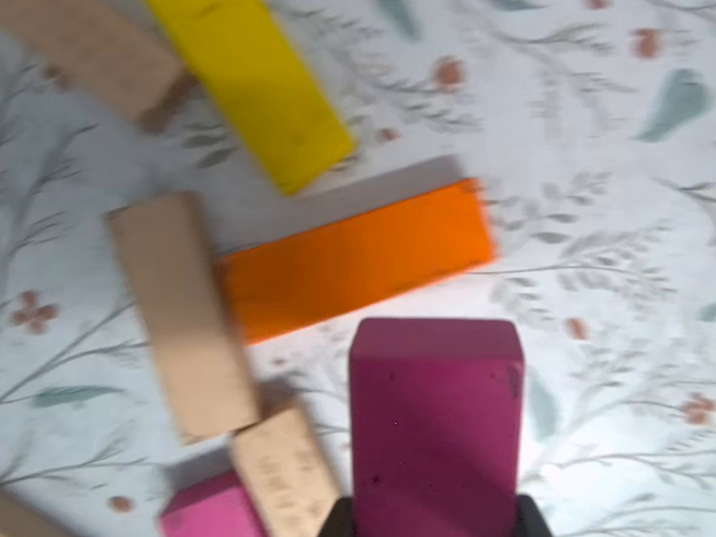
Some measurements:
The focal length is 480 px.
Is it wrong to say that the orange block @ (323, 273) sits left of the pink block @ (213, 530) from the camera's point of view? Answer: yes
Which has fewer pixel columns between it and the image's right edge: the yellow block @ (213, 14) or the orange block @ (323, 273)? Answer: the orange block
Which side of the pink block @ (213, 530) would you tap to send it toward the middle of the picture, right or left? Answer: left
